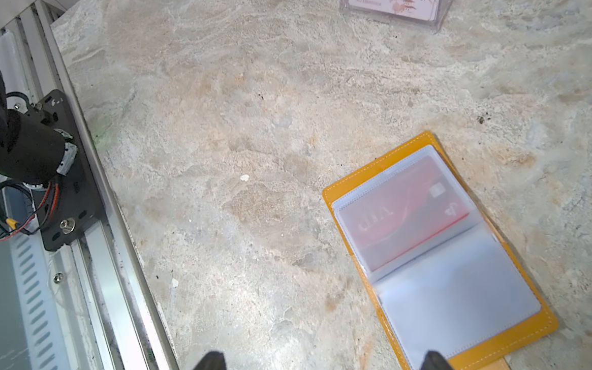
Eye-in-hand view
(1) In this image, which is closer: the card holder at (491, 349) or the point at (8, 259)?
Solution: Should be the card holder at (491, 349).
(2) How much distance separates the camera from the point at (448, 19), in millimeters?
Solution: 315 millimeters from the camera.
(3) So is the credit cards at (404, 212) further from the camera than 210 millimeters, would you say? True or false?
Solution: True
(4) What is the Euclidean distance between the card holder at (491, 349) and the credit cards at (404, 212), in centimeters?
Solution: It comes to 10.3 centimeters.
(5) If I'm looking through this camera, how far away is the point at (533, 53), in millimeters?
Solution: Roughly 278 millimeters.
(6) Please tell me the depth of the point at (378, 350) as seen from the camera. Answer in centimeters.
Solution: Somewhere near 25.4 centimeters.
